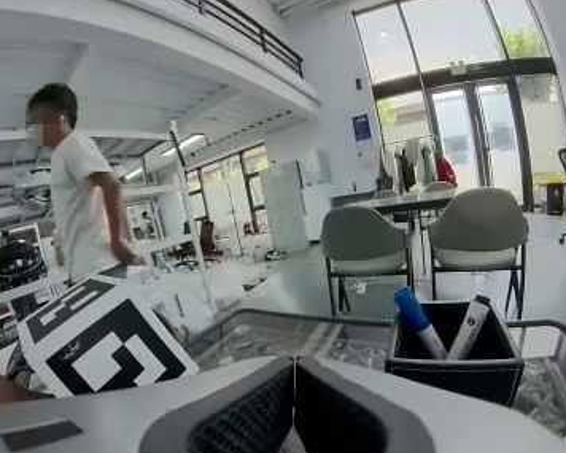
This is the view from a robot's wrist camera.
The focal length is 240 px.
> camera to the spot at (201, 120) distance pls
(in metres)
4.236 m, roughly.
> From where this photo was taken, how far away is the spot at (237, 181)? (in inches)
Estimated at 232.2 in.
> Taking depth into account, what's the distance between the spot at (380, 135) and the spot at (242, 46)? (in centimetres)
I'd say 281.8 cm.
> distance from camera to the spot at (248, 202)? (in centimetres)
I'd say 583.7 cm.
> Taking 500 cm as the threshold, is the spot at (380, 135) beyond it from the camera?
Nope
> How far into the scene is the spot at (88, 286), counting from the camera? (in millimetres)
127 mm or so.
